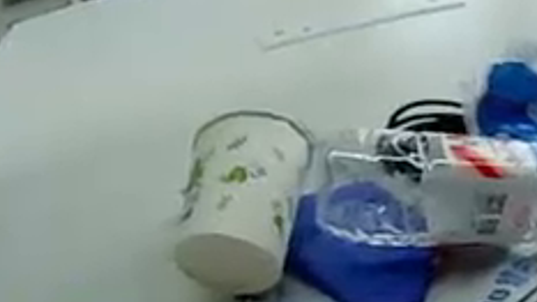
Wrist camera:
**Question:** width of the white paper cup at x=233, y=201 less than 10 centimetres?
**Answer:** Yes

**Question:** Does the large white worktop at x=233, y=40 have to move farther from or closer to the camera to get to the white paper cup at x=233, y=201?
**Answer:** Closer

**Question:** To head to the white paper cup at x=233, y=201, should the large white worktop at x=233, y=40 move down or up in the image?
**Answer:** Down

